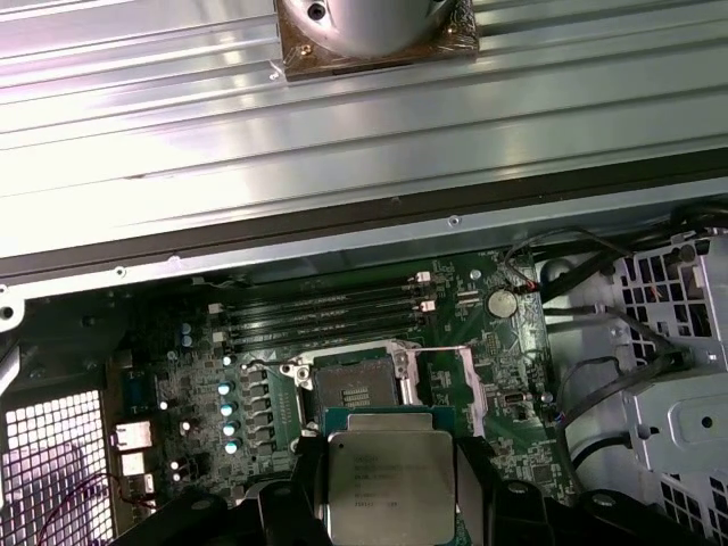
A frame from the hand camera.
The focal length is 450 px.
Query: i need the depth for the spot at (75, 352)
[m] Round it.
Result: Around 0.24 m.
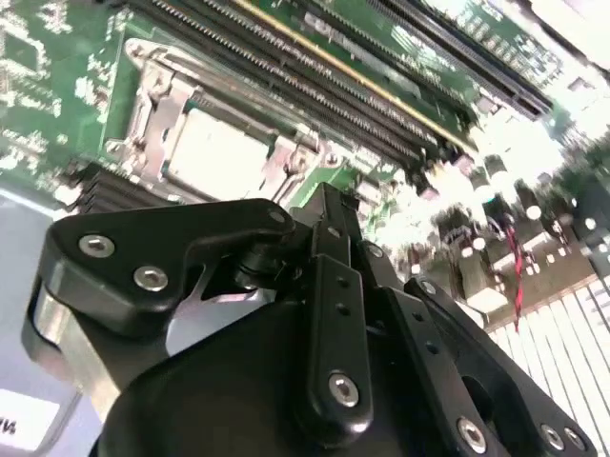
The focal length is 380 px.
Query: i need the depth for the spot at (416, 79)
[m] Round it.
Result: Around 0.14 m.
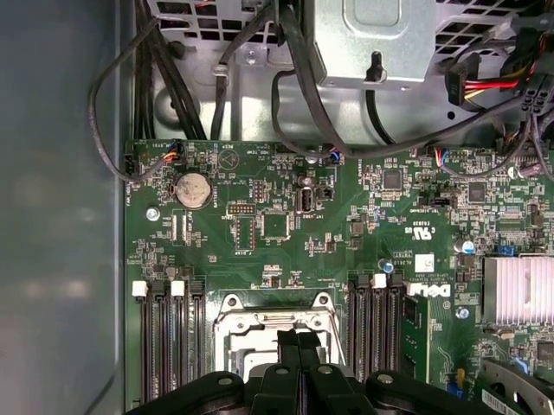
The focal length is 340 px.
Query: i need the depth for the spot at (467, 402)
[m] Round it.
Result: Around 0.09 m.
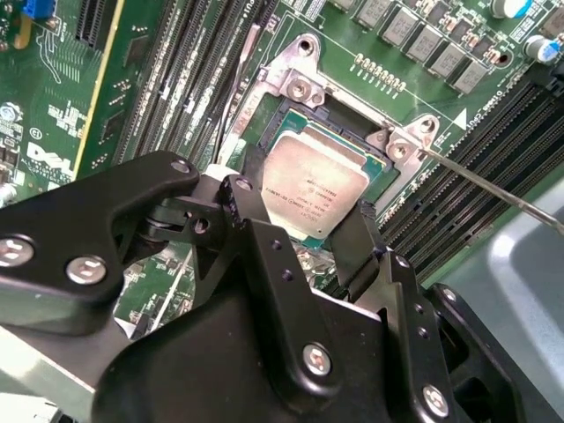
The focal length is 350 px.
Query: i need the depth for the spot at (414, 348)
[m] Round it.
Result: Around 0.08 m.
